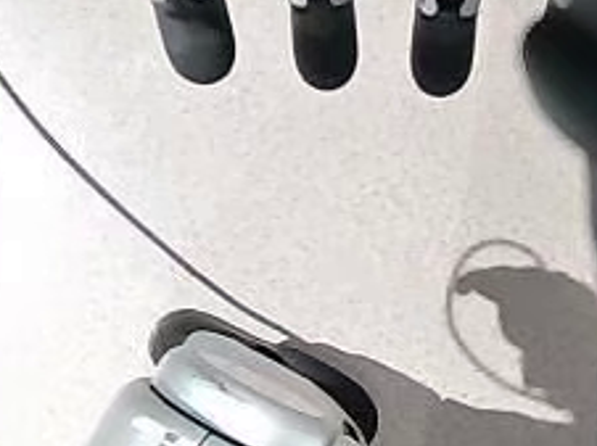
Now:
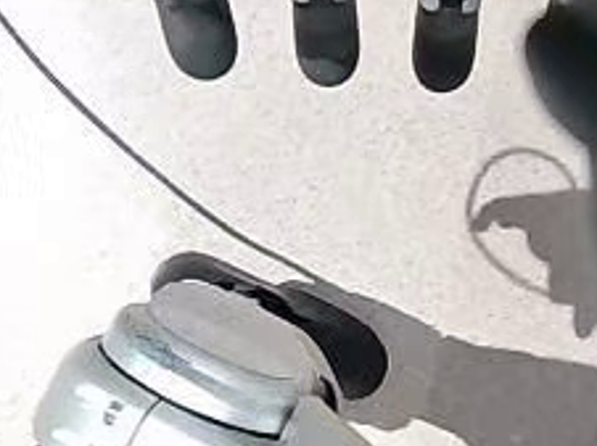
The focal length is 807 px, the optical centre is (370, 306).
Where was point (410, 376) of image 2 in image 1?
[402, 434]
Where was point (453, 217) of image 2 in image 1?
[439, 275]
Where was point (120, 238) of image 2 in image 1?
[121, 301]
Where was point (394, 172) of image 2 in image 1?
[383, 234]
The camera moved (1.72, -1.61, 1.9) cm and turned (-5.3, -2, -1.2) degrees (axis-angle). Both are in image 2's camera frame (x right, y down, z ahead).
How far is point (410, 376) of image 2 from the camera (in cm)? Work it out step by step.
In image 1: (402, 434)
Lens distortion: small
Corrected for the turn = (402, 434) rotated by (5.3, 2, 1.2) degrees = (428, 359)
Disparity in x = 428 - 410 = 18 px
Pixels from centre = 428 - 370 = 58 px
Depth = (focal length * move right - pixels from centre * move ahead) / disparity = (807 * 1.72 - 58 * 1.9) / 18 = (1388.04 - 110.2) / 18 = 1277.84 / 18 = 71.0 cm
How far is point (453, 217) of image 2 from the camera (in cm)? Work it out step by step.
In image 1: (439, 275)
Lens distortion: small
Corrected for the turn = (439, 275) rotated by (5.3, 2, 1.2) degrees = (470, 201)
Disparity in x = 470 - 453 = 17 px
Pixels from centre = 470 - 370 = 100 px
Depth = (focal length * move right - pixels from centre * move ahead) / disparity = (807 * 1.72 - 100 * 1.9) / 17 = (1388.04 - 190) / 17 = 1198.04 / 17 = 70.5 cm
